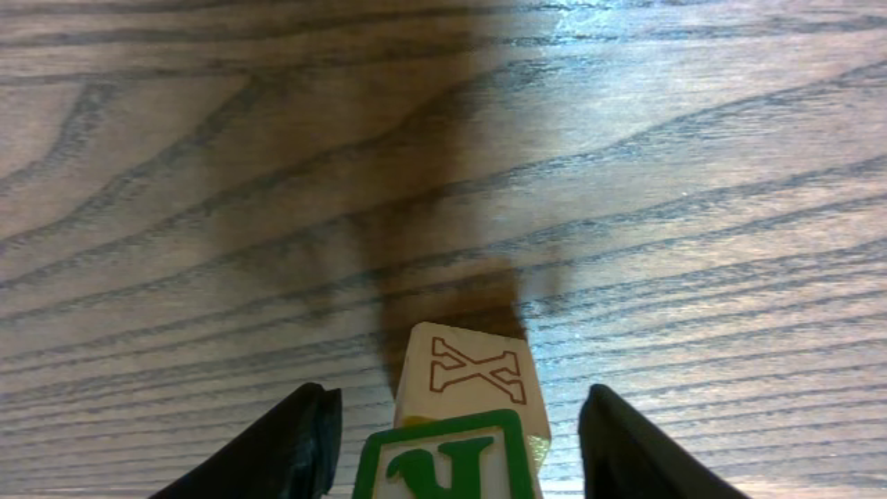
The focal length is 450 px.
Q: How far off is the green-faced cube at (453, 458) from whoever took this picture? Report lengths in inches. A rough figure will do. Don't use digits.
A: Three inches.
